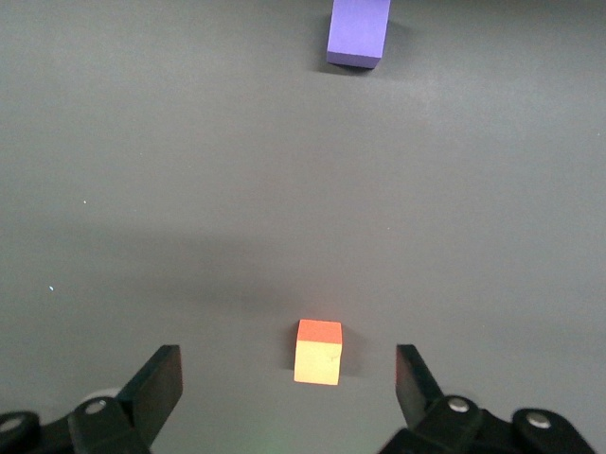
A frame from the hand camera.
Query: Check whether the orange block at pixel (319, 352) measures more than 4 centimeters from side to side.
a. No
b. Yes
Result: b
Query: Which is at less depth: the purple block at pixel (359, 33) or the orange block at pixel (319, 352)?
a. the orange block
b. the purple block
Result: b
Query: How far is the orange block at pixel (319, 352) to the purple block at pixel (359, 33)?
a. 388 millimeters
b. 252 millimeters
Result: a
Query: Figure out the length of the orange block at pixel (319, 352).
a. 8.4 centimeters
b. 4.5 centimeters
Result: a
